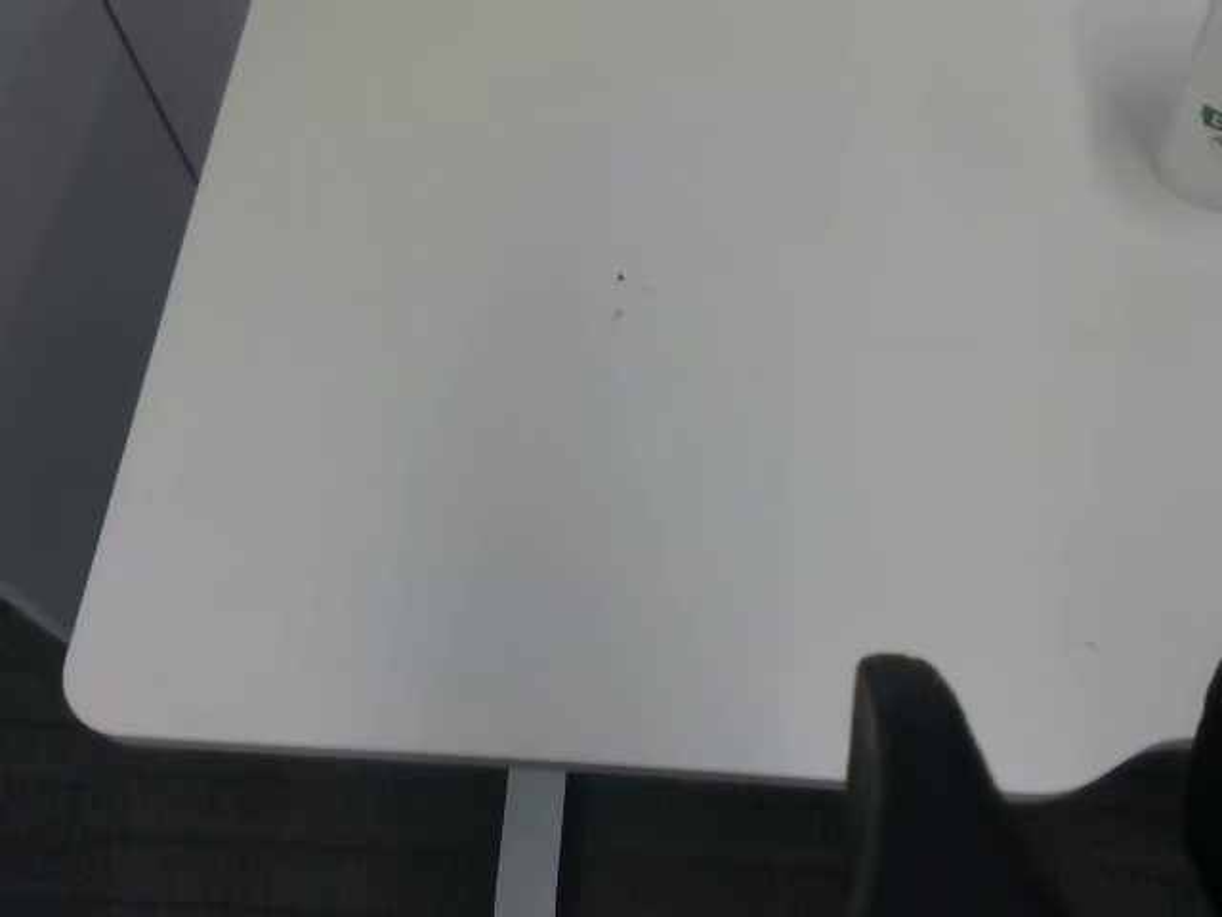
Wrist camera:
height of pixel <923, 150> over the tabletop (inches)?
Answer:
about 0.0 in
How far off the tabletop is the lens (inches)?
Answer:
about 17.8 in
